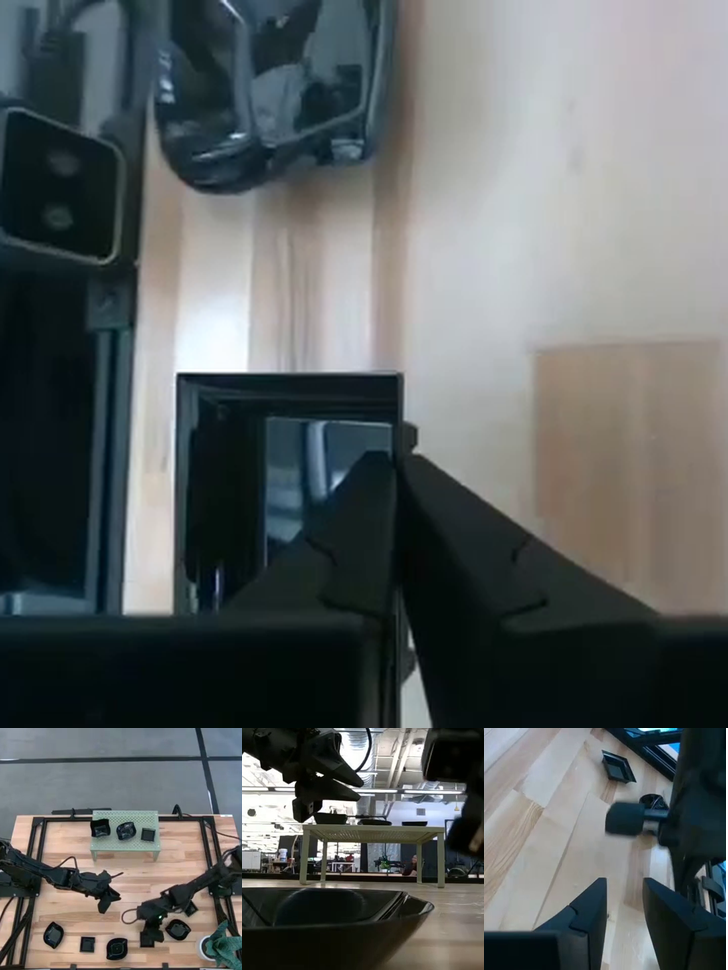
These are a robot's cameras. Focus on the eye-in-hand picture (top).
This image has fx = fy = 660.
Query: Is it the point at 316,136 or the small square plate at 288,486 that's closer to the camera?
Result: The small square plate at 288,486 is closest.
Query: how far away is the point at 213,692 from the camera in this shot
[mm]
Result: The camera is 35 mm from the point at 213,692.
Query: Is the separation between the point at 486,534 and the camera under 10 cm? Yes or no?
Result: Yes
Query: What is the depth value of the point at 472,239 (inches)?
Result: Looks like 6 in.
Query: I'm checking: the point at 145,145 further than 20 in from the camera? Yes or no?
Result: No
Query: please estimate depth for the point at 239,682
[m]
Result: I'd say 0.03 m.
